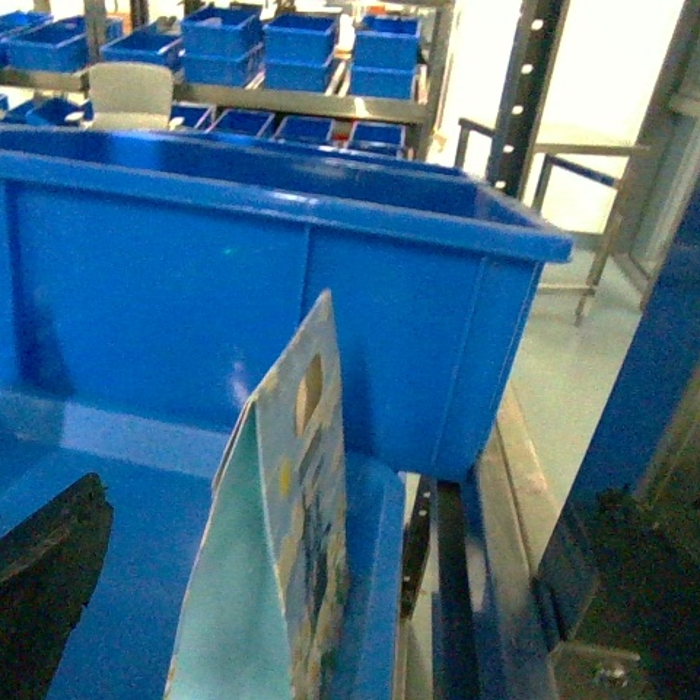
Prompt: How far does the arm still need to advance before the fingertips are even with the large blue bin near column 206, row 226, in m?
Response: 0.254 m

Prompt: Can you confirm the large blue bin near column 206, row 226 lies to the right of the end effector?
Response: no

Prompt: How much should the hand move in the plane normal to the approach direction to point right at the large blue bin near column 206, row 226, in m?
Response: left: 0.065 m / down: 0.032 m

